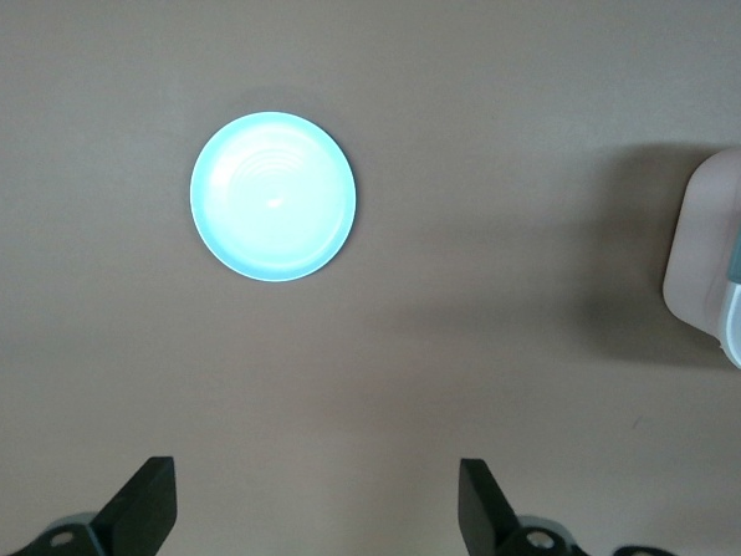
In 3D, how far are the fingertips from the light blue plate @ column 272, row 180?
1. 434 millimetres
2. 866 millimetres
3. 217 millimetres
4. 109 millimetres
1.
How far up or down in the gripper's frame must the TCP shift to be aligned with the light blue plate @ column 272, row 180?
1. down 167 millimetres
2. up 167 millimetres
2.
